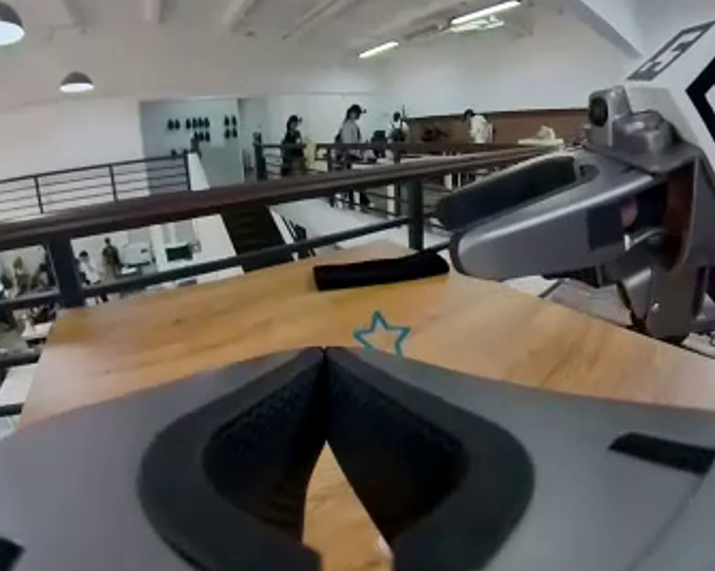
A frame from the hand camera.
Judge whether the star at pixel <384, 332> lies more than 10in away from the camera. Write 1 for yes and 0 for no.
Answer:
1
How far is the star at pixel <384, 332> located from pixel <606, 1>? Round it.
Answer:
About 368cm.
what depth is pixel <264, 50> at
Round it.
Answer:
About 478cm.
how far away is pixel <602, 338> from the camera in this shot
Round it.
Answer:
About 54cm.
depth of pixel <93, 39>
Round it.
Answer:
About 313cm.
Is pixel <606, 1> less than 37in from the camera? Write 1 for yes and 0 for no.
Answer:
0
